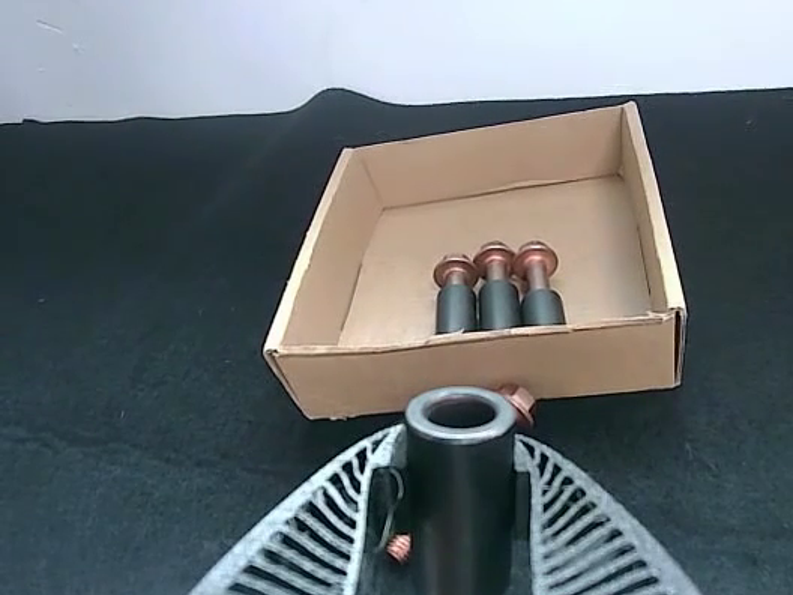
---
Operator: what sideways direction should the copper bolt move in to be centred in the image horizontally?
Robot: left
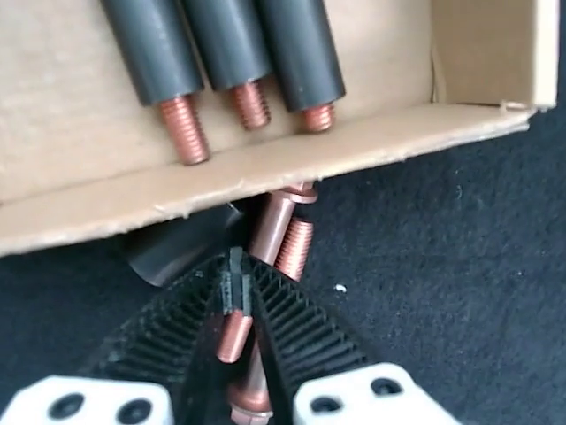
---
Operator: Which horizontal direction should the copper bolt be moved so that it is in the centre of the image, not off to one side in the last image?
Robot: right
